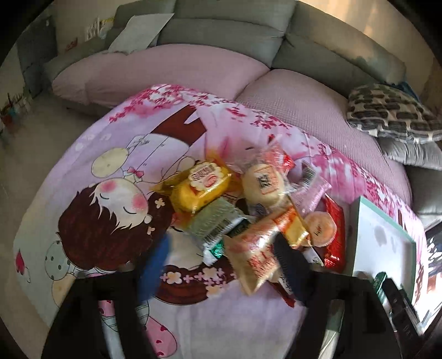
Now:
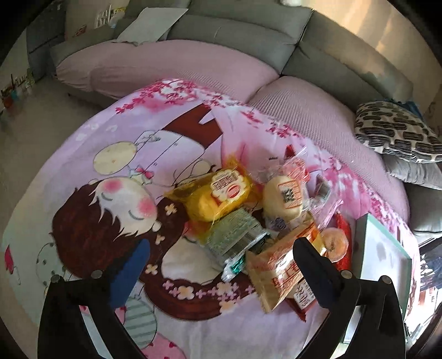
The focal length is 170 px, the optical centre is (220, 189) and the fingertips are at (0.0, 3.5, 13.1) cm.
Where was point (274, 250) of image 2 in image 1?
[248, 233]
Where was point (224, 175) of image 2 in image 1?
[201, 167]
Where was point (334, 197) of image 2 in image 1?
[320, 182]
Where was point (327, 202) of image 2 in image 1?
[311, 186]
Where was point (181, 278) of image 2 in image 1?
[170, 264]
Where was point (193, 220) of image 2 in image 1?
[177, 210]
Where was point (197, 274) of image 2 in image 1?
[184, 260]
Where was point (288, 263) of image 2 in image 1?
[264, 245]
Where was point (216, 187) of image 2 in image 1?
[194, 178]
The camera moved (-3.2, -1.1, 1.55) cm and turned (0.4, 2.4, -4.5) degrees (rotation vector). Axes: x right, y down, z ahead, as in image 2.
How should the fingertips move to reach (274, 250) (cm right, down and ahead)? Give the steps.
Same point in image 1: (248, 233)
Lens distortion: too large to triangulate
Estimated depth ≈ 14.3 cm
Right of the camera ≈ 5.0 cm
Down from the camera ≈ 5.6 cm
Offset = (right, down, depth) - fingertips = (5.0, 5.6, 14.3) - (0.0, 3.5, 13.1) = (5.0, 2.1, 1.2) cm
If I closed now, would that point be between the fingertips? no
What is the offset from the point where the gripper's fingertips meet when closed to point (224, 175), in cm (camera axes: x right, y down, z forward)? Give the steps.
Same point in image 1: (201, 167)
Lens distortion: small
With the camera's turn undone = (201, 167) rotated by (-0.4, -2.4, 4.5) degrees = (196, 166)
Parallax in x = 196 - 224 = -28 px
Pixels from centre = 196 - 220 = -24 px
Depth = (focal length * move right - pixels from centre * move ahead) / parallax = (170 * (-3.2) - (-24) * 1.55) / (-28) = (-544 - (-37.2)) / (-28) = -506.8 / (-28) = 18.1 cm
Right of the camera = (x - centre x) * depth / focal length = (224 - 220) * 18.1 / 170 = 0.4 cm
Down from the camera = (y - centre y) * depth / focal length = (175 - 189) * 18.1 / 170 = -1.5 cm
Offset = (right, down, depth) - fingertips = (0.4, -1.5, 18.1) - (0.0, 3.5, 13.1) = (0.4, -5.0, 5.0) cm
If I closed now, would that point be between the fingertips? no
